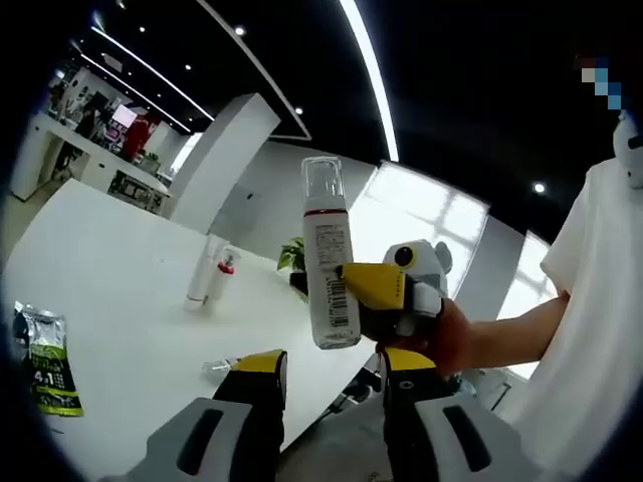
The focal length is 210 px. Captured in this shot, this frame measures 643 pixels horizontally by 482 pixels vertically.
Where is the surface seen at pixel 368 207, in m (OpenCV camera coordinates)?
(0.484, -0.593, 2.685)

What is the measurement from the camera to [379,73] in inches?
49.64

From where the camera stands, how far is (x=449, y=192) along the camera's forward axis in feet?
7.996

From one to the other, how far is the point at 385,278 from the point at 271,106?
3.598 meters

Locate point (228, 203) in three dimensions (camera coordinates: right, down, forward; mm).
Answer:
(-1779, -864, 3319)

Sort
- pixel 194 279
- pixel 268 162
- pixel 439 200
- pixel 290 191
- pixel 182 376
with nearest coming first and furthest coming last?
pixel 182 376
pixel 194 279
pixel 439 200
pixel 290 191
pixel 268 162

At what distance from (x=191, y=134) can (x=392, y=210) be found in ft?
17.688

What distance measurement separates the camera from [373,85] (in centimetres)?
142.6

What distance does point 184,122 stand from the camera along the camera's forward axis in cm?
392.9

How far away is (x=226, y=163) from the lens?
8.284ft

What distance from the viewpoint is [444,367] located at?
0.573ft

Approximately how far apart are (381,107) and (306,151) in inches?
69.02

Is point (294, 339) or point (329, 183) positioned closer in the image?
point (329, 183)

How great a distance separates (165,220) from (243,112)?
2320mm

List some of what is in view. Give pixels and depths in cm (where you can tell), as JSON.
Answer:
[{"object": "white tube", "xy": [204, 269], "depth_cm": 39.0}, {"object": "green packet", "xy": [40, 362]}, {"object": "pump bottle", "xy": [327, 266], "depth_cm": 11.4}, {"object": "red-capped bottle", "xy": [222, 278], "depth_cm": 43.8}, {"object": "white table", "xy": [121, 291]}]

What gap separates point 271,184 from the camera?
316.4 centimetres

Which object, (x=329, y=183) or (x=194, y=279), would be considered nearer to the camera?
(x=329, y=183)

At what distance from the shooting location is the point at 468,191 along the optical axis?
239.4cm
